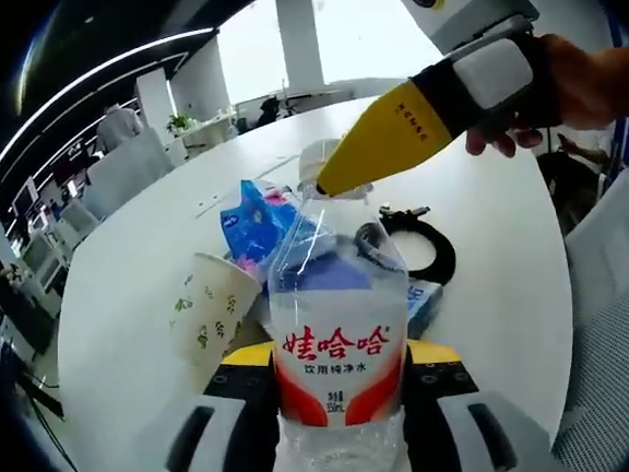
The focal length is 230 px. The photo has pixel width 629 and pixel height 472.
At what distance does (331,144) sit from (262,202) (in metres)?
0.18

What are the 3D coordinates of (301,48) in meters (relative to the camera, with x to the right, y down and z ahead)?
(-0.226, -2.432, 2.270)

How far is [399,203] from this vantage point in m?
0.31

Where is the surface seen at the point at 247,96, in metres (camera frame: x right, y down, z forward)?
(-1.223, -2.442, 3.412)

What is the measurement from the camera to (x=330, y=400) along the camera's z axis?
0.07m

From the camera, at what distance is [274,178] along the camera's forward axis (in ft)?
1.50

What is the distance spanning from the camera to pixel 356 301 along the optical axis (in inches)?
2.61

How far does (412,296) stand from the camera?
175mm

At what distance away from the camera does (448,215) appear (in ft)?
0.88

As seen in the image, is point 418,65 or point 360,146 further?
point 418,65

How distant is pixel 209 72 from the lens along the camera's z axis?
11.533 feet

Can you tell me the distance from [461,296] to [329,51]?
119.68 inches

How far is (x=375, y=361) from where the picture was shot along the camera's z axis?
0.218 feet

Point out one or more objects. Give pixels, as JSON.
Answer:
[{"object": "water bottle", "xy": [339, 382]}]

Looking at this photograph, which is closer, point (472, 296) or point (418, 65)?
point (472, 296)

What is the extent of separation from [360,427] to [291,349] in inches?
1.76

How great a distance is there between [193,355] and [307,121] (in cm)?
98.6
